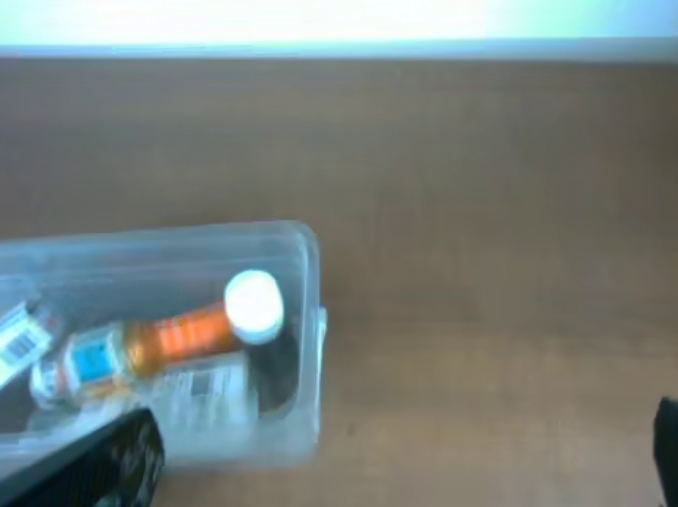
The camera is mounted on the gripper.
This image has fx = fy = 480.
- required lateral move for the container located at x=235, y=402: left
- forward gap from the jaw tips along the gripper's axis to the container (centimeters): 16.8
